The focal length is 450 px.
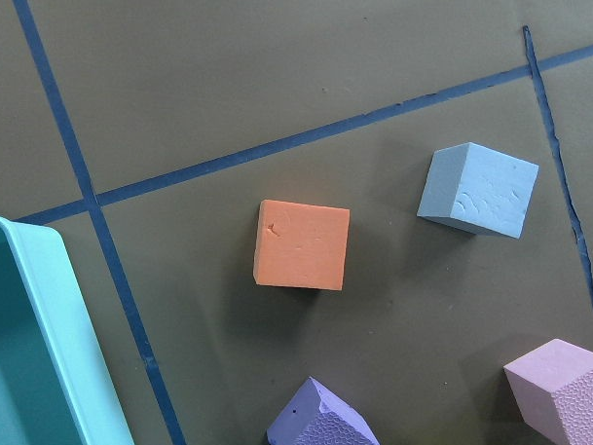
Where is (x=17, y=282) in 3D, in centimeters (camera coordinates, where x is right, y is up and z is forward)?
(-21.2, -4.6, 34.4)

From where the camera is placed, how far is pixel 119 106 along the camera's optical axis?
1.166 feet

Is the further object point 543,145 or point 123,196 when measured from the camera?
point 543,145

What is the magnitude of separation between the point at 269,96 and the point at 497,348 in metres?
0.303

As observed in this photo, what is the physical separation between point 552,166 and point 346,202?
200 millimetres

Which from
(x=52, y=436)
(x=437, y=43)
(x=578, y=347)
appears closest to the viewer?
(x=52, y=436)

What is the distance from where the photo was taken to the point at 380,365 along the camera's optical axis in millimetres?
394

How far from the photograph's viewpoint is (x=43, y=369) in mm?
348

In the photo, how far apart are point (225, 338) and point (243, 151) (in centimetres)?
15.4

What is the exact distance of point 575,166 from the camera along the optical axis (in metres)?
0.421

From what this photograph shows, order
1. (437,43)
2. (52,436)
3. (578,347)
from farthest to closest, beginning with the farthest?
(578,347)
(437,43)
(52,436)

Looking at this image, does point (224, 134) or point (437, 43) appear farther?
point (437, 43)

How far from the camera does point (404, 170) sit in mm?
394

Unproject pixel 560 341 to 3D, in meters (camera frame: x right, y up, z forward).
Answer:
(0.243, -0.110, 0.414)

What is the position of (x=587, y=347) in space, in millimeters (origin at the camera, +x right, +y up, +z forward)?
(278, -119, 427)

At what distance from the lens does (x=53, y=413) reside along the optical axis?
1.145 ft

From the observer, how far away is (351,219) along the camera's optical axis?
38.7cm

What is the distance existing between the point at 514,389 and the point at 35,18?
1.660 feet

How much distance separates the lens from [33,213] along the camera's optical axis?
1.137ft

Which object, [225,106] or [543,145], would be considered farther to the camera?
[543,145]

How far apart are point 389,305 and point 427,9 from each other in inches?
10.23

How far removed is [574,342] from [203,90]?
1.340ft

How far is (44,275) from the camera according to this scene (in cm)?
28.4
